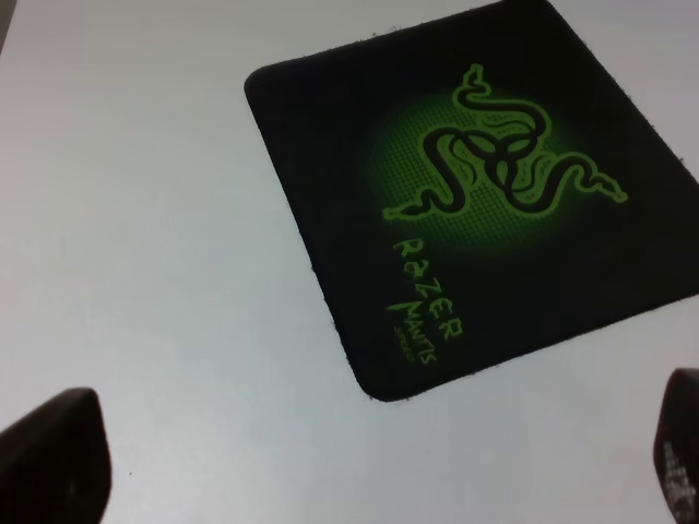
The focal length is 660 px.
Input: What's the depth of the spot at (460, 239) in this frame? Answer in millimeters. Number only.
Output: 416
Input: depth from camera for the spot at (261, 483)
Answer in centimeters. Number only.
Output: 34.7
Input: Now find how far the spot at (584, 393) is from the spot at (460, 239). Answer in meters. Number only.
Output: 0.117
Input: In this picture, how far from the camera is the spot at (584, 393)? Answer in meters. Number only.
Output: 0.362
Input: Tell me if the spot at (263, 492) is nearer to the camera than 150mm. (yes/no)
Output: No.
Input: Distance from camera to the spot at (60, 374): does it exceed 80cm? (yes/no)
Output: No.
